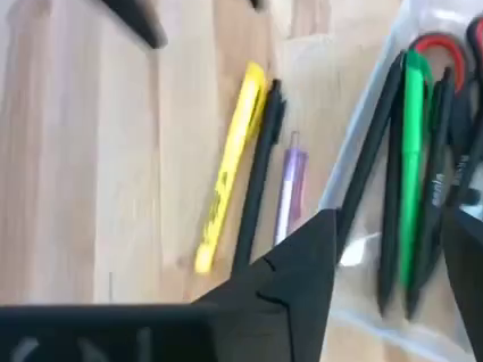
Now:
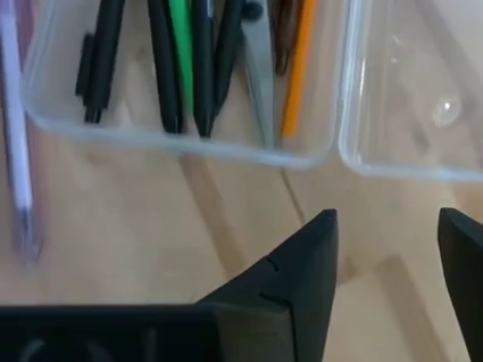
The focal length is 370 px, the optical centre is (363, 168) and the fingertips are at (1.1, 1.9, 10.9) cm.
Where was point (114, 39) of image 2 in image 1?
[351, 217]
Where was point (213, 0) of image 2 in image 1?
[440, 191]
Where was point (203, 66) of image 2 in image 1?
[422, 242]
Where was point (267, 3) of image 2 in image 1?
out of view
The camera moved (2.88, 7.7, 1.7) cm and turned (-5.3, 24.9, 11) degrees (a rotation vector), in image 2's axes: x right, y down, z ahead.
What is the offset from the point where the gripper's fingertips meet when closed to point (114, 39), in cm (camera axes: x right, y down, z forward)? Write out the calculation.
In image 1: (351, 217)
Lens distortion: small
Corrected for the turn = (351, 217) rotated by (5.3, -24.9, -11) degrees = (186, 204)
Disparity in y = 204 − 39 = 165 px
Pixels from centre = 204 − 168 = 36 px
Depth = (focal length × move down − pixels from centre × move ahead) / disparity = (370 × 7.7 − 36 × 1.7) / 165 = (2849 − 61.2) / 165 = 2787.8 / 165 = 16.9 cm
Right of the camera ≈ -11.5 cm
Down from the camera ≈ -6.0 cm
From the fingertips = (right, down, depth) − fingertips = (-11.5, -6.0, 16.9) − (1.1, 1.9, 10.9) = (-12.6, -7.9, 6.0) cm
Would the fingertips close on that exact spot? no
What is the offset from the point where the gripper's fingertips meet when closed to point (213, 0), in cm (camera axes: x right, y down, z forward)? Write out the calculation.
In image 1: (440, 191)
Lens distortion: small
Corrected for the turn = (440, 191) rotated by (5.3, -24.9, -11) degrees = (277, 157)
Disparity in y = 157 − 0 = 157 px
Pixels from centre = 157 − 168 = -11 px
Depth = (focal length × move down − pixels from centre × move ahead) / disparity = (370 × 7.7 − (-11) × 1.7) / 157 = (2849 − (-18.7)) / 157 = 2867.7 / 157 = 18.3 cm
Right of the camera = (x − centre x) × depth / focal length = (213 − 363) × 18.3 / 370 = -7.4 cm
Down from the camera = (y − centre y) × depth / focal length = (0 − 168) × 18.3 / 370 = -8.3 cm
From the fingertips = (right, down, depth) − fingertips = (-7.4, -8.3, 18.3) − (1.1, 1.9, 10.9) = (-8.5, -10.2, 7.4) cm
Would the fingertips close on that exact spot? no
